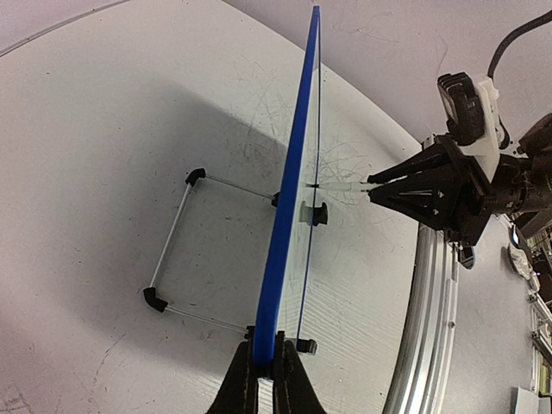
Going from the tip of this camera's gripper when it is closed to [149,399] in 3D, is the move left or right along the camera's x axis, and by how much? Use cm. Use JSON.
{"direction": "left", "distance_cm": 10.2}

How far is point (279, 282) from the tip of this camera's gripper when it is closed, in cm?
3.1

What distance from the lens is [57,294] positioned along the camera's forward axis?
0.668ft

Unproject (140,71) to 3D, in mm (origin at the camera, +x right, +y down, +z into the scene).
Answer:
(-187, -189, 370)

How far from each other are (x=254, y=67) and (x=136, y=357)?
0.473 m

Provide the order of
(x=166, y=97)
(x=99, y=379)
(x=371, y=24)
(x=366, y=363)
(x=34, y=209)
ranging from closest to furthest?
(x=99, y=379), (x=34, y=209), (x=366, y=363), (x=166, y=97), (x=371, y=24)

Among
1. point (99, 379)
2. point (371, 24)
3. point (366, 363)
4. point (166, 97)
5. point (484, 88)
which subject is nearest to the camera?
point (484, 88)

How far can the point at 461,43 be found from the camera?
1.552 ft

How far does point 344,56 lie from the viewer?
61.0 cm

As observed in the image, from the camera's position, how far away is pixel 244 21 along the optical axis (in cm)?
57.3

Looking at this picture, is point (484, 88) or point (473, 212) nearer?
point (484, 88)

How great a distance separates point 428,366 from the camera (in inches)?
12.54

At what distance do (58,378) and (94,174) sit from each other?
204 millimetres

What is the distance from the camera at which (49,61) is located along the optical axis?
1.011 feet

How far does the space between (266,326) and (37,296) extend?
0.785 feet

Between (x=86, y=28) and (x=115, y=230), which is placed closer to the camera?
(x=115, y=230)

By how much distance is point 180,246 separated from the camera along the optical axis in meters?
0.279

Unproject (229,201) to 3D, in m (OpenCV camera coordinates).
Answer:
(-0.044, 0.000, 0.331)

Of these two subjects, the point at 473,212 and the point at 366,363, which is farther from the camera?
the point at 366,363

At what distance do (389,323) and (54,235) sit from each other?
401 millimetres

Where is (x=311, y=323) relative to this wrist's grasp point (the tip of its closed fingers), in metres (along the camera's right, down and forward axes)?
(0.046, 0.080, 0.205)

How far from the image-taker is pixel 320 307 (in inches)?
12.32

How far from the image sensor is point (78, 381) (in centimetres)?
17.7

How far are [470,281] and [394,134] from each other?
35.2cm

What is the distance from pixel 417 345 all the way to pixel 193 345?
292mm

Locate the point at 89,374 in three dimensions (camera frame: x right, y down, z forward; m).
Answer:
(-0.150, 0.145, 0.184)

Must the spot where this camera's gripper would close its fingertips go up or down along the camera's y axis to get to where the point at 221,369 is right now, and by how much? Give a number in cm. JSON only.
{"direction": "down", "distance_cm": 10.2}
